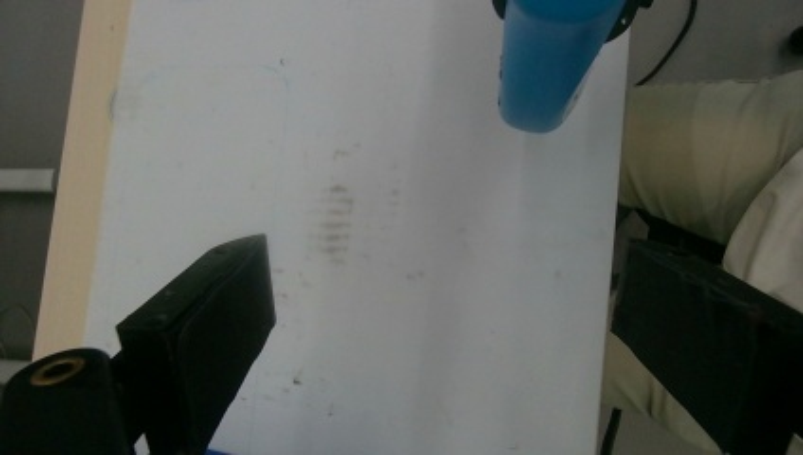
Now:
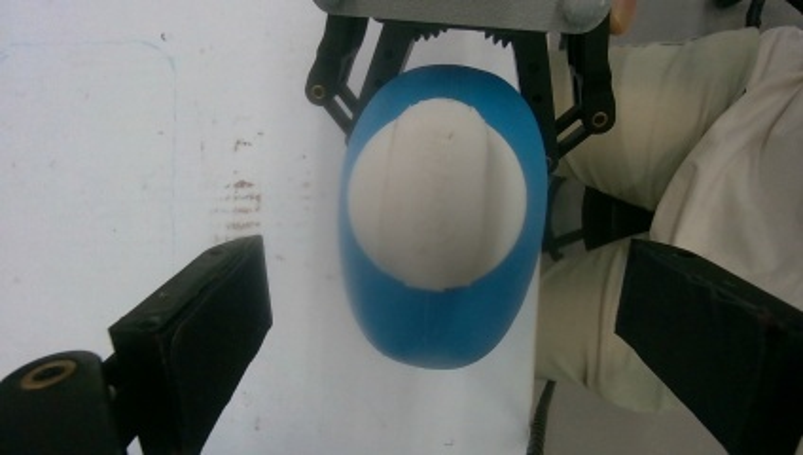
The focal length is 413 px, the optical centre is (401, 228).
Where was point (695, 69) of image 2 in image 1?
[774, 104]
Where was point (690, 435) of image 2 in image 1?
out of view
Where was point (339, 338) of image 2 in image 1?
[415, 334]
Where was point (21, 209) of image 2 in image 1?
[150, 201]
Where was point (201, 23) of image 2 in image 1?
[314, 51]
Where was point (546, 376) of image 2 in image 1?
[611, 403]
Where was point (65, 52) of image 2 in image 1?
[201, 73]
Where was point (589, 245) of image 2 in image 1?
hidden
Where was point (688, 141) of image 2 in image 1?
[765, 173]
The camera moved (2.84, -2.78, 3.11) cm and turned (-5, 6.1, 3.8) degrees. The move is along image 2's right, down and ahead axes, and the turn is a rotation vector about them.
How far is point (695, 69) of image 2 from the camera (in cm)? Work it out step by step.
Match in image 1: (774, 104)
Lens distortion: small
Without the rotation = (774, 104) rotated by (5, -6.1, -3.8) degrees = (701, 54)
Parallax in y = 54 - 69 = -15 px
Pixels from centre = 54 - 228 = -174 px
Depth = (focal length * move down - pixels from centre * move ahead) / parallax = (413 * (-2.78) - (-174) * 3.11) / (-15) = (-1148.14 - (-541.14)) / (-15) = -607 / (-15) = 40.5 cm
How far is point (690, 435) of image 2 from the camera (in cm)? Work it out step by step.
Match in image 1: out of view, so can't triangulate
Depth ~ 89.7 cm
